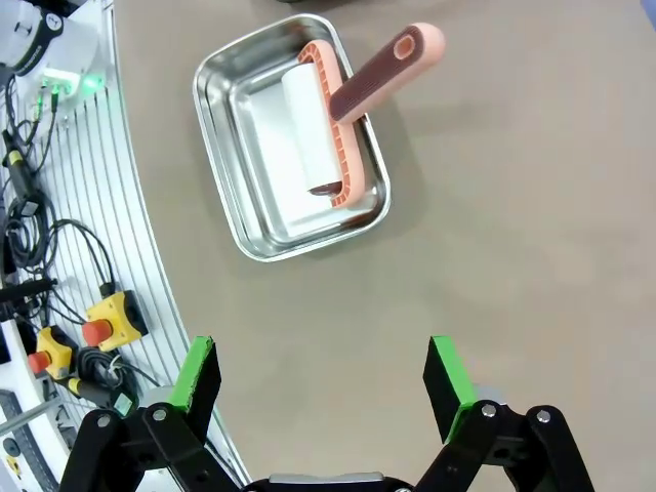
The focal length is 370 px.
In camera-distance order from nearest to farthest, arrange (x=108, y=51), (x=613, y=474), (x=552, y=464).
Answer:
(x=552, y=464) → (x=613, y=474) → (x=108, y=51)

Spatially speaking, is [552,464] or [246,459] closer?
[552,464]

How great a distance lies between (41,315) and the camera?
0.609 metres

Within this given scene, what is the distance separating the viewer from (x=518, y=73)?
0.901 feet

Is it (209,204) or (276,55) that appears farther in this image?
(209,204)

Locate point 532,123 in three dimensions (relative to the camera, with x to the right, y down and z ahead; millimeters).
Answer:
(177, -114, 278)

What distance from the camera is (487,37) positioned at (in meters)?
0.276

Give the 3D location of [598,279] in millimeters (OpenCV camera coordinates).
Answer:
(246, 23, 278)

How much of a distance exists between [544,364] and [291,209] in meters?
0.277

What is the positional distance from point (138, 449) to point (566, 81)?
1.271ft

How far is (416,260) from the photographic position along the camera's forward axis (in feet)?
1.024

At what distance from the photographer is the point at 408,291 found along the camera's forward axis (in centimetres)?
31.7

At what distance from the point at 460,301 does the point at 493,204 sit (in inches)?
3.49

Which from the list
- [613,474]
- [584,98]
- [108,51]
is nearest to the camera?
[584,98]

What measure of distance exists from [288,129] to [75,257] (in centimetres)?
51.4

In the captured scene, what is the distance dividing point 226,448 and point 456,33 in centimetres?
65.5

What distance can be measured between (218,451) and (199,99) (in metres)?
0.542

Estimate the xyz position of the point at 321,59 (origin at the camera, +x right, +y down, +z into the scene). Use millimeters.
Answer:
(-6, -146, 255)

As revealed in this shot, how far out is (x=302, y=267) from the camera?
333mm

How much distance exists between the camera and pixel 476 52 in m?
0.281

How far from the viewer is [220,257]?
350 millimetres

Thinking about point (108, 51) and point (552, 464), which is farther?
point (108, 51)

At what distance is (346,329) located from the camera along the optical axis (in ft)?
1.087
